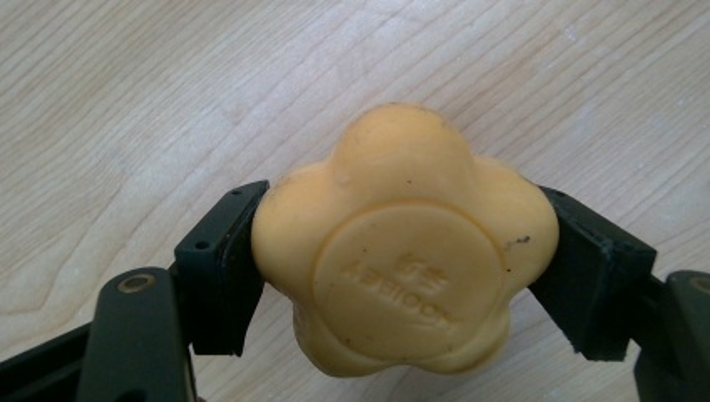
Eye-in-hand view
- How far does the camera sit from the spot at pixel [647, 175] in cm? Use a full sentence.
- Relative to the camera, the spot at pixel [647, 175] sits at a depth of 12.9 cm.
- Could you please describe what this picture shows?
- A black two-fingered gripper is holding a yellow, flower-shaped object with raised lettering above a light wood-grain surface.
- Please tell me the depth of the spot at pixel [290, 312] as seen from the camera. I need it in cm. Use a full sentence.
- The camera depth at the spot at pixel [290, 312] is 13.9 cm.
- Now find how far the spot at pixel [555, 290] is from the flower-shaped yellow soap @ [406, 243]. I need it in cm. Use a full sentence.
- Measured point to point, the flower-shaped yellow soap @ [406, 243] and the spot at pixel [555, 290] are 3.8 cm apart.
- Roughly how far is the spot at pixel [647, 175] from the spot at pixel [290, 312] in the actual scene in cm? Use a full sentence.
- The estimated distance from the spot at pixel [290, 312] to the spot at pixel [647, 175] is 14.0 cm.
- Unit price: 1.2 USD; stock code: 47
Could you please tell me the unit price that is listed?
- The listed unit price is 1.2 USD.
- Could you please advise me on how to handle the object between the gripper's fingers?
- Grip it gently from both sides.
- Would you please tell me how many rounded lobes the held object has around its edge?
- It has five rounded lobes.
